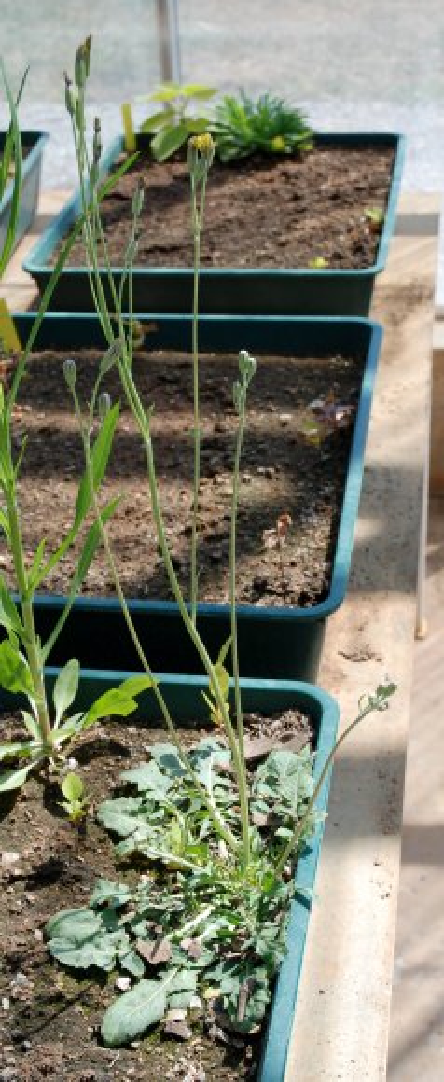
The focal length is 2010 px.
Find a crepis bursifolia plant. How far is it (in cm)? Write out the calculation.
Pixel: (211, 780)
Endpoints: (84, 49), (234, 1026)
Apparent size = sqrt((234 - 84)**2 + (1026 - 49)**2) = 988 px
Real size ~ 49.9 cm
Distance = focal length * real size / apparent size = 2010 * 49.9 / 988 = 101.5 cm
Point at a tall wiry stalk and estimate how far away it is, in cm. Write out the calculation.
Pixel: (142, 416)
Endpoints: (81, 47), (243, 864)
Apparent size = sqrt((243 - 81)**2 + (864 - 47)**2) = 833 px
Real size ~ 38.4 cm
Distance = focal length * real size / apparent size = 2010 * 38.4 / 833 = 92.7 cm
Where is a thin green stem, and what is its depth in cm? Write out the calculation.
Pixel: (137, 642)
Endpoints: (73, 388), (230, 847)
Apparent size = sqrt((230 - 73)**2 + (847 - 388)**2) = 485 px
Real size ~ 24.7 cm
Distance = focal length * real size / apparent size = 2010 * 24.7 / 485 = 102.4 cm
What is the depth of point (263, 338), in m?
1.447
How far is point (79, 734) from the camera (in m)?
1.121
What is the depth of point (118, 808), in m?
1.053
